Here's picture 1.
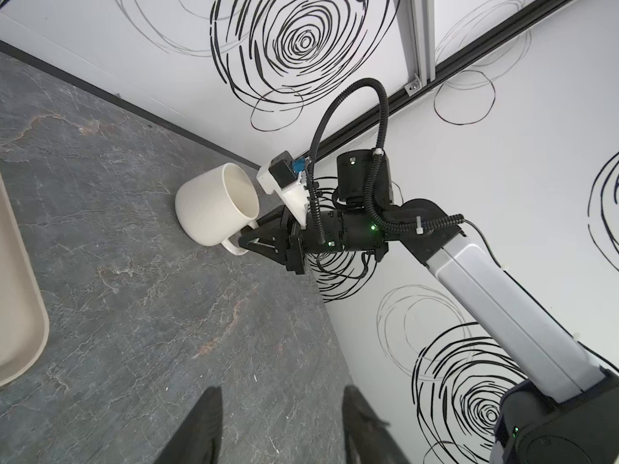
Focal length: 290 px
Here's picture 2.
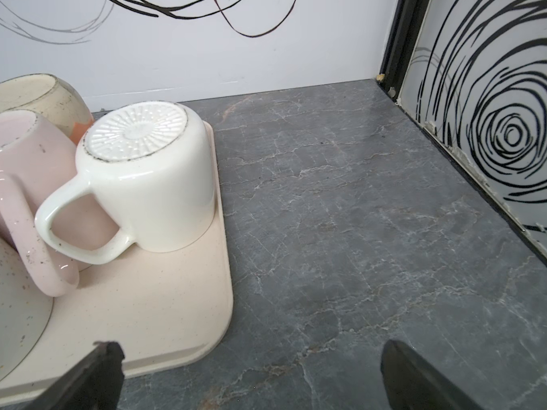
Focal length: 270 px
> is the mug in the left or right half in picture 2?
left
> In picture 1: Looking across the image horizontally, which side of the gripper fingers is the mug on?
left
